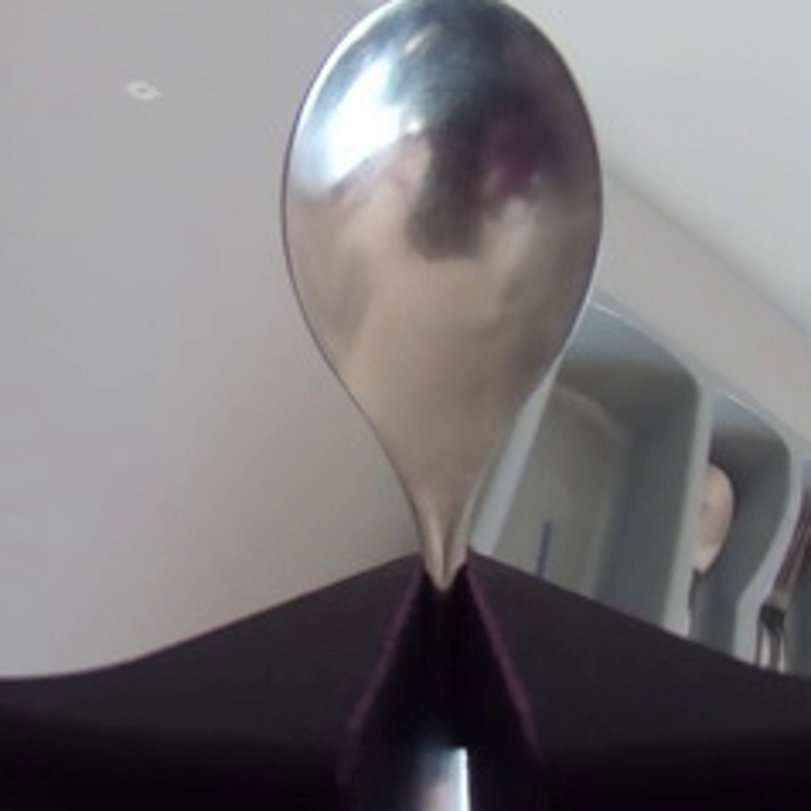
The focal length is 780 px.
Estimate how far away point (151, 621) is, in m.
0.236
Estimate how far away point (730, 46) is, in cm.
53.8
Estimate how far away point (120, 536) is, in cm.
24.9
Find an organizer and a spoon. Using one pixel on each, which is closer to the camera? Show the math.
Organizer: pixel (632, 420), depth ~ 39.5 cm
Spoon: pixel (441, 212), depth ~ 9.6 cm
Compare the depths: 9.6 < 39.5
Closer: spoon
